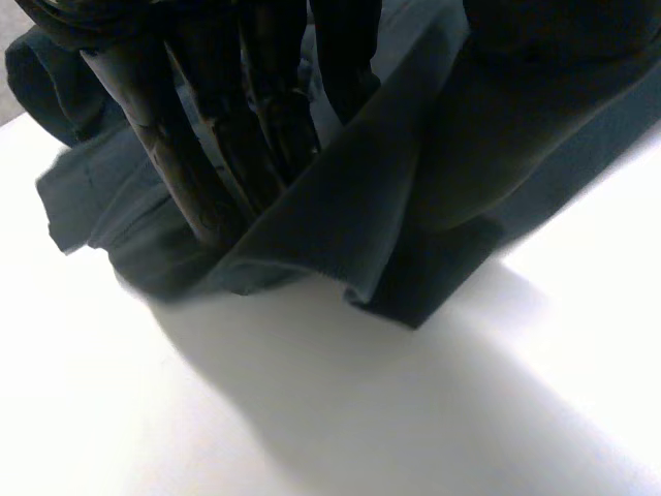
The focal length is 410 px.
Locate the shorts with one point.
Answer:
[403, 238]

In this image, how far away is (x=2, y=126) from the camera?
564mm

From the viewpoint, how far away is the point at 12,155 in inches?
16.16
